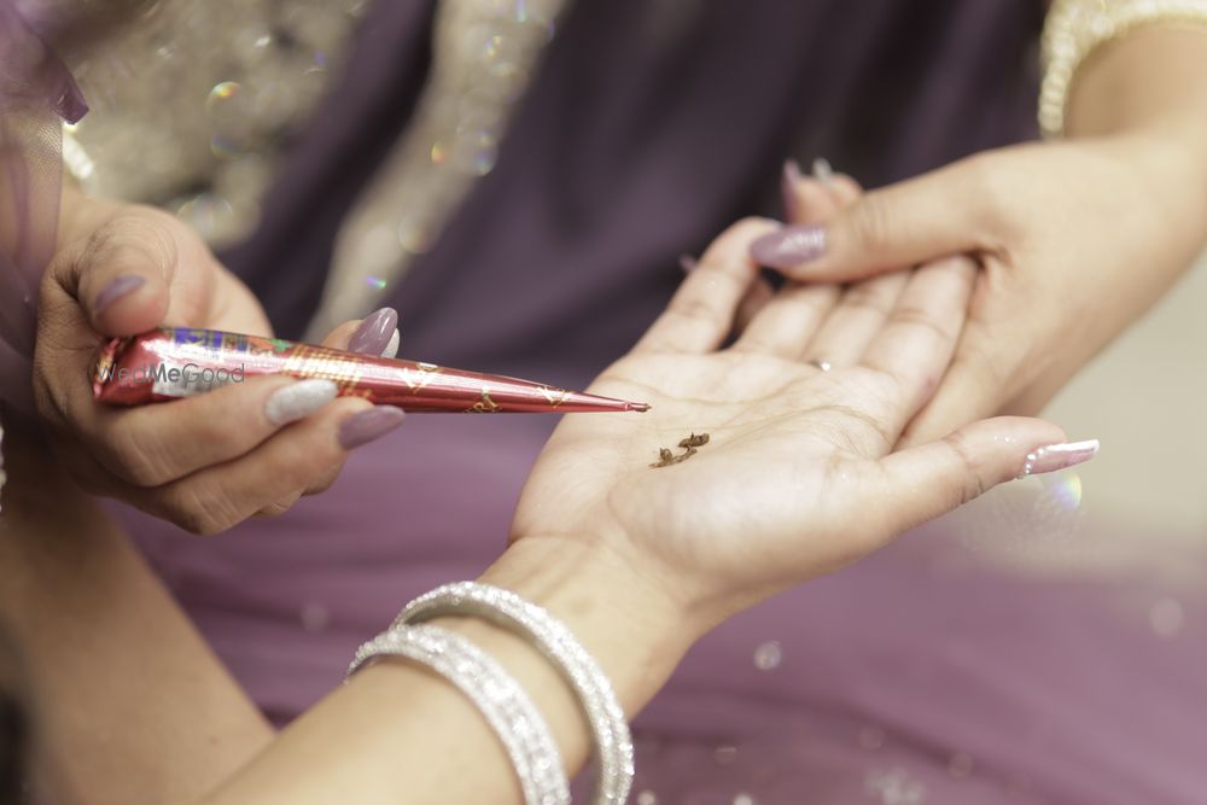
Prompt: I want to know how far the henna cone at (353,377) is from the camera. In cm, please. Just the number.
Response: 37.0

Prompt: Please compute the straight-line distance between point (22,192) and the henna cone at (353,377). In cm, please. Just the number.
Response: 11.3

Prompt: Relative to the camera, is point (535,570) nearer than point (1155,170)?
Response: yes

